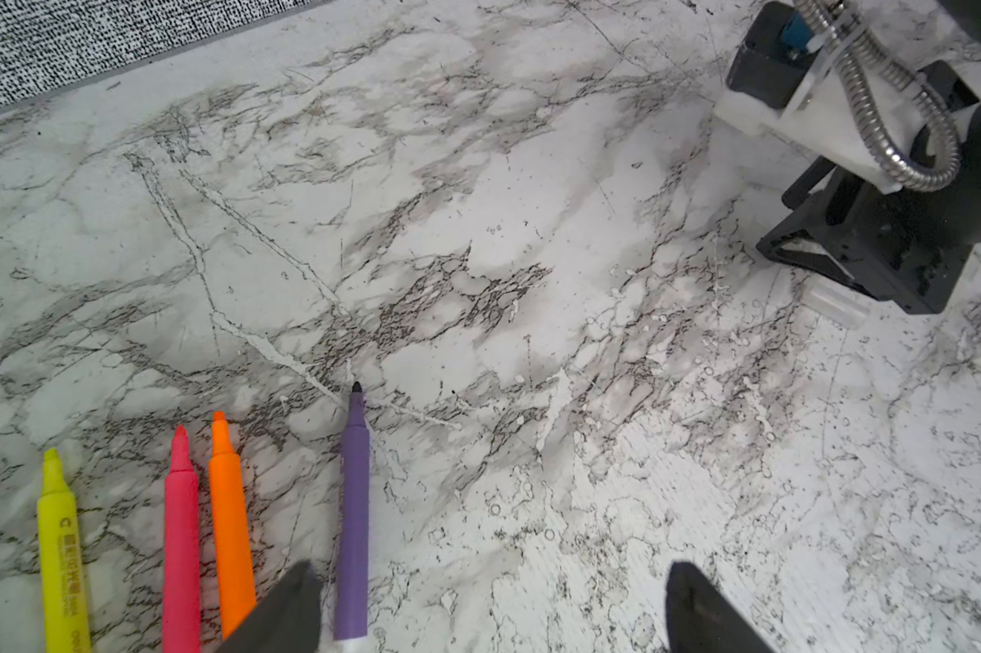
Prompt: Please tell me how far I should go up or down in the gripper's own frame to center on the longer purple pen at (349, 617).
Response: Down by 14.0 centimeters.

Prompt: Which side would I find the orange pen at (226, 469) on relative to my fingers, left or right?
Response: Left.

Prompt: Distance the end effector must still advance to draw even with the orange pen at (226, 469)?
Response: 13.1 centimeters.

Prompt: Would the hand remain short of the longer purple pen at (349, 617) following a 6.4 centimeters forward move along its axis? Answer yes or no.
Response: Yes.

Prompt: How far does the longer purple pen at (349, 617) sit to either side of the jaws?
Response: Left by 6.4 centimeters.

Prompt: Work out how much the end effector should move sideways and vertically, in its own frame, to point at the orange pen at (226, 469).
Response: Left by 13.5 centimeters; down by 10.0 centimeters.

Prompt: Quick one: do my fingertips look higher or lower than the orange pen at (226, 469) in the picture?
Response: Lower.

